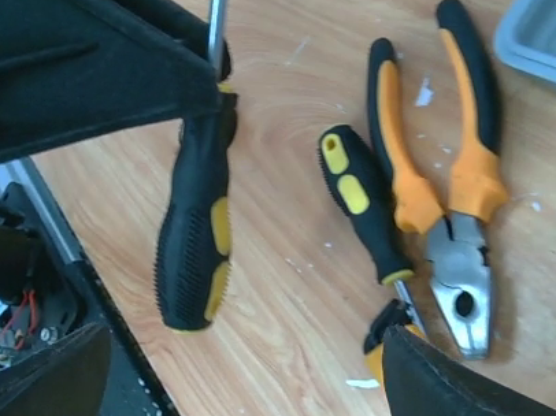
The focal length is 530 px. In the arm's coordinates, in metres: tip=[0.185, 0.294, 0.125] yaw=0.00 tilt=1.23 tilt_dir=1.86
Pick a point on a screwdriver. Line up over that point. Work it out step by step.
Screwdriver: at (193, 251)
Where the gripper would land: (412, 366)
Gap right in the image ≈ -0.019 m
Gap up in the image ≈ 0.029 m
Image right, in the arm's axes = (cos(yaw), sin(yaw)) = (cos(0.00), sin(0.00)) = (1.000, 0.000)
Image up, in the arm's axes = (-sin(yaw), cos(yaw)) = (0.000, 1.000)
Move = gap right * image right + gap up * image up = -0.019 * (1.000, 0.000) + 0.029 * (0.000, 1.000) = (-0.019, 0.029) m
New position = tip + move = (0.185, 0.294) + (-0.019, 0.029) = (0.166, 0.323) m
Length of the move = sqrt((-0.019)^2 + 0.029^2) = 0.035 m
Lined up already (within 0.02 m)? 0.035 >= 0.02, so no
